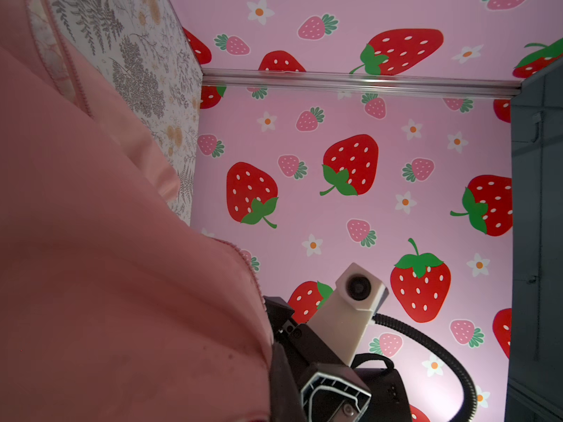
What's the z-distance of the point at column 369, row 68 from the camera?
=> 0.722 m
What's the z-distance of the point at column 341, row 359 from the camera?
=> 0.197 m
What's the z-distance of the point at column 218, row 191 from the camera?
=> 0.742 m
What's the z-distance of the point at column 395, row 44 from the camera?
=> 0.634 m
